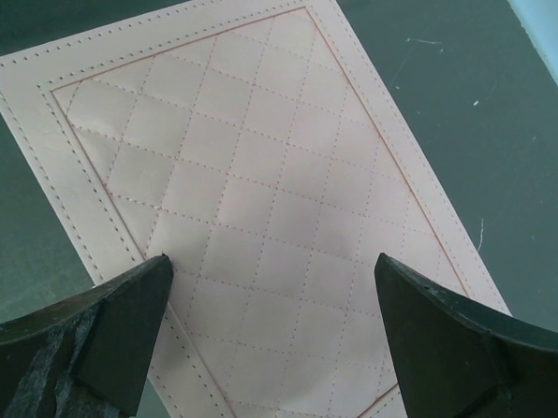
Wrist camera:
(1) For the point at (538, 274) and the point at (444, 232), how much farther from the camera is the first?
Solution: 15.2 cm
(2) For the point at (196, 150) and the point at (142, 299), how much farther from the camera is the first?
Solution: 4.6 cm
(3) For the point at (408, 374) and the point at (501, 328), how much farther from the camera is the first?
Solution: 3.3 cm
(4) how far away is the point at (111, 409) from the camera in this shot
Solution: 9.8 cm
